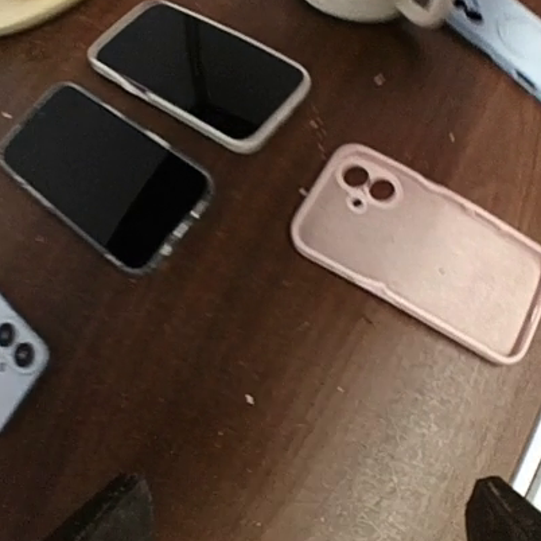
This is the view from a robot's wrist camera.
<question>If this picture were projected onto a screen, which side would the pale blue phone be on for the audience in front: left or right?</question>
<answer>right</answer>
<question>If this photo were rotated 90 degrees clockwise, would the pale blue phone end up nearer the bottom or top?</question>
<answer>bottom</answer>
